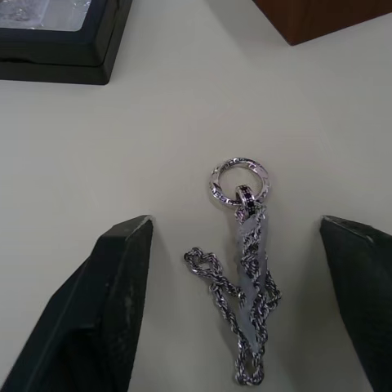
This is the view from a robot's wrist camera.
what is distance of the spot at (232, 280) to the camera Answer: 94mm, roughly.
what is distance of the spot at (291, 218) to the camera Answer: 101mm, roughly.
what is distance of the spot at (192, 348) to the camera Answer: 86mm, roughly.
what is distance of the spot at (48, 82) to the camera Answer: 131mm, roughly.
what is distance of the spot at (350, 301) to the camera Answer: 75mm, roughly.
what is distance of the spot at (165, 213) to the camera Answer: 103mm, roughly.
